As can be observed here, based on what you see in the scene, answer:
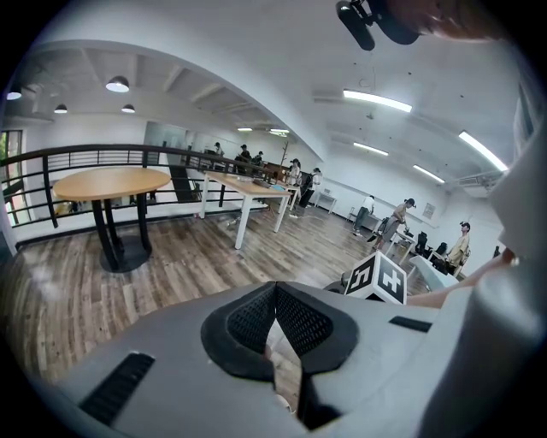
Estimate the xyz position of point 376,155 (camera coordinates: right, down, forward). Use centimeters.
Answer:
(418.1, -258.4, 416.7)

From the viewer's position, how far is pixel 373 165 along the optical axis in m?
4.328

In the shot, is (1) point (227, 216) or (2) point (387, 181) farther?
(2) point (387, 181)

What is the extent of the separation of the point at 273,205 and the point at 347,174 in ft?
12.193

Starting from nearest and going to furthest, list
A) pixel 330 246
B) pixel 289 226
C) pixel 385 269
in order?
pixel 385 269, pixel 330 246, pixel 289 226

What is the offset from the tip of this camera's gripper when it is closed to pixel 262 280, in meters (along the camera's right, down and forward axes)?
(-0.122, 0.564, 1.103)

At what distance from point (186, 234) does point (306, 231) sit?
2.224 m

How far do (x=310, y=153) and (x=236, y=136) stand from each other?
11.903 feet

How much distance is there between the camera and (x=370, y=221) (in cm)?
475.0

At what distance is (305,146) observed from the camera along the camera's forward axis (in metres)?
3.808

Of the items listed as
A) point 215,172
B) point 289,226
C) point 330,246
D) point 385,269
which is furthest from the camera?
point 289,226

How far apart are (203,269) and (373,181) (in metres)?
6.108

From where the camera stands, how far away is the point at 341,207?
5327 millimetres

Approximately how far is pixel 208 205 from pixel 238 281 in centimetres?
157.4

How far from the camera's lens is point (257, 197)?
4.612 feet

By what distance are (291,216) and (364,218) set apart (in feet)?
8.612

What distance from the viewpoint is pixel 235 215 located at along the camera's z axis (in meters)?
2.393

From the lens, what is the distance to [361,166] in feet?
15.058

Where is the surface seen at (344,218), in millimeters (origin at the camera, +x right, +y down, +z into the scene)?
(3153, 11, 5355)

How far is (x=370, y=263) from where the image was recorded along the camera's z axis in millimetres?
154

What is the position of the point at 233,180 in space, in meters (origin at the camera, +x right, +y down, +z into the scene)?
(-0.536, -0.507, 1.632)

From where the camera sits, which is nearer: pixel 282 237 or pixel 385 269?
pixel 385 269

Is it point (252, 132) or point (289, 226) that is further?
point (252, 132)

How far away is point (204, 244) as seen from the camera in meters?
1.400

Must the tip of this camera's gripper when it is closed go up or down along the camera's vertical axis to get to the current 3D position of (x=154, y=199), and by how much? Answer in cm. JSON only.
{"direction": "up", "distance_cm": 40.3}

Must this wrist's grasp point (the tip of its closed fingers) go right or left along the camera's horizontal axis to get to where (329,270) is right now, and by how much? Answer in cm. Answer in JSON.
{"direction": "right", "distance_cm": 76.9}

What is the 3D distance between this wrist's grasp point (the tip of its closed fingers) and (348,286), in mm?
127
